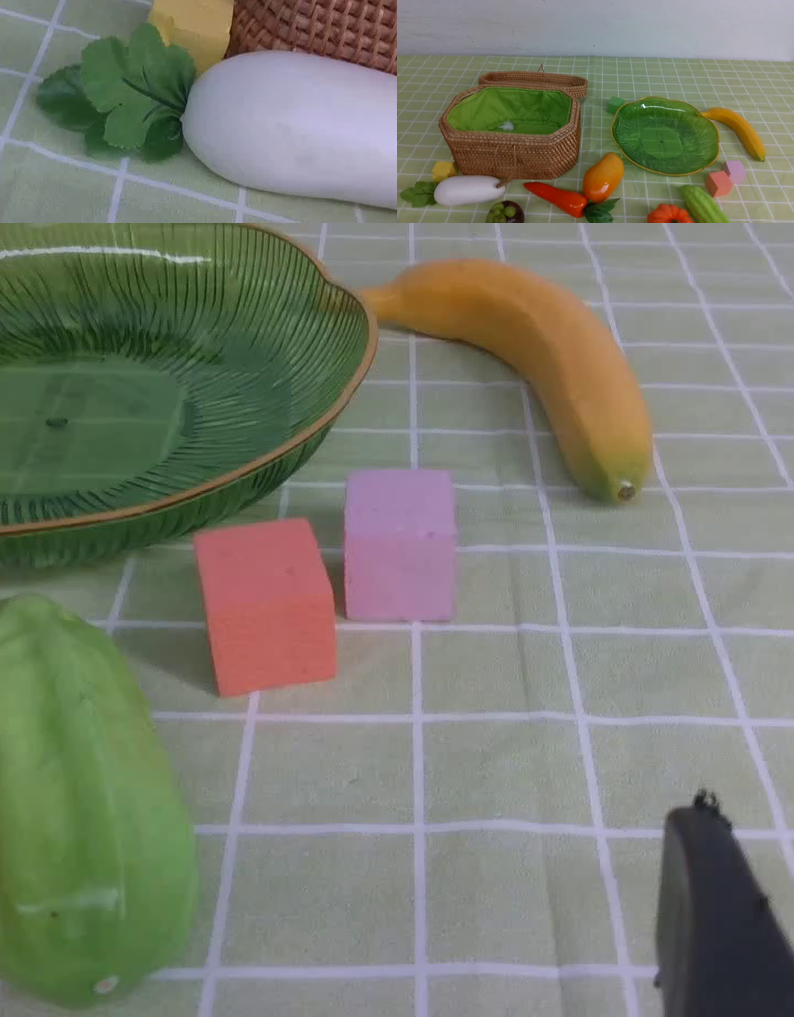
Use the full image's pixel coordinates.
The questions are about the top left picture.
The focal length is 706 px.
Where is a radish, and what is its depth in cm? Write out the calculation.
Pixel: (333, 130)
Edges: (329, 198), (352, 64)
Span in the image = √((352 − 329)² + (198 − 64)²) = 136 px
Real span ≈ 5.1 cm
Distance = focal length × real span / span in the image = 706 × 5.1 / 136 = 26.5 cm
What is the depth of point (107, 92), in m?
0.26
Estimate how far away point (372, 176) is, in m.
0.25
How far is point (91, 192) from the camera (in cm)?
25.4
